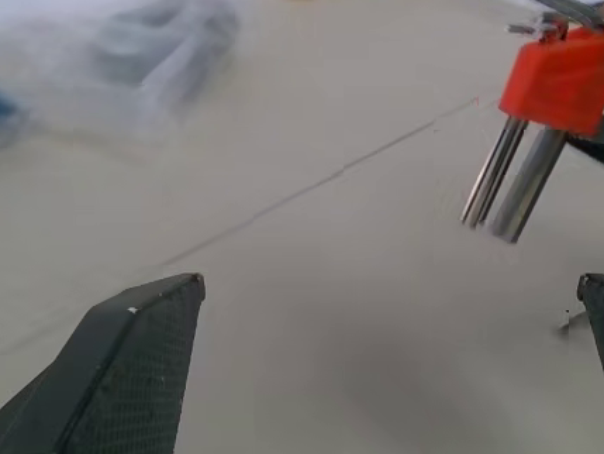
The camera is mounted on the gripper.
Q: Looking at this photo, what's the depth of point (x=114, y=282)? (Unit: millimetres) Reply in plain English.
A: 294 millimeters from the camera.
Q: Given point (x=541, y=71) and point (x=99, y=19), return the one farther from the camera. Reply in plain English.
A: My answer is point (x=99, y=19).
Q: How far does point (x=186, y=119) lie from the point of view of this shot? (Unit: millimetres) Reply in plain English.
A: 430 millimeters, roughly.
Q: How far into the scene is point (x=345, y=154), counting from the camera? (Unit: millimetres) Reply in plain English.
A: That's 406 millimeters.
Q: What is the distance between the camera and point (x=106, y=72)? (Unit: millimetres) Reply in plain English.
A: It's roughly 415 millimeters from the lens.
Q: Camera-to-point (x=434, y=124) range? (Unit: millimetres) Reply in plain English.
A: Its depth is about 451 millimeters.
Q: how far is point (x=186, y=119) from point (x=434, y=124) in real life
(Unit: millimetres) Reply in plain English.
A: Close to 197 millimeters.
